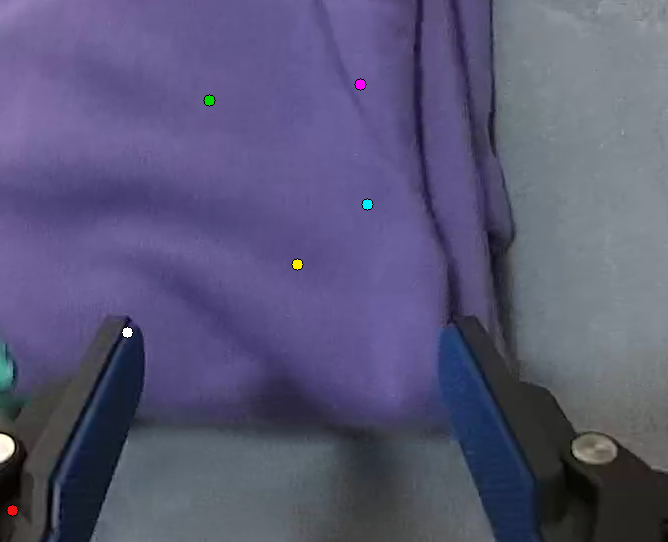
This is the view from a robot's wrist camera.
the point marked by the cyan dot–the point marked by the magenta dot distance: 1.5in
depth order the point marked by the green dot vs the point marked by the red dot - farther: The point marked by the green dot
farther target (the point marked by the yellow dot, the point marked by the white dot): The point marked by the yellow dot
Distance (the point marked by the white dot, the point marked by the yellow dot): 3.0in
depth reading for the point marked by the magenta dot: 7.3in
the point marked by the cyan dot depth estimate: 7.1in
